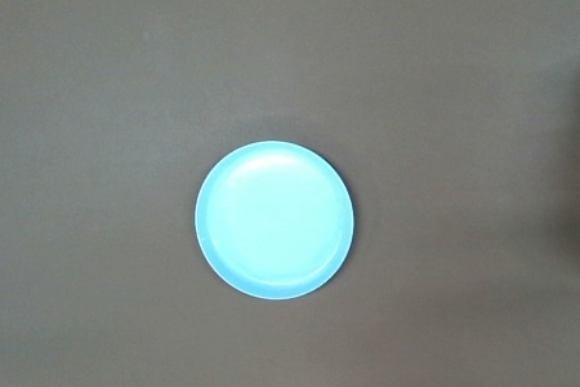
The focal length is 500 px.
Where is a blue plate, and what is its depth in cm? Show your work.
Location: (275, 212)
Edge pixels: (217, 163), (330, 276)
Size in the image = sqrt((330 - 217)^2 + (276 - 163)^2) = 160 px
Physical size ≈ 18.6 cm
Depth = focal length * physical size / size in the image = 500 * 18.6 / 160 = 58.1 cm
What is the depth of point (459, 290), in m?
0.61
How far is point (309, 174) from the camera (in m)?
0.58
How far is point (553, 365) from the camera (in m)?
0.63
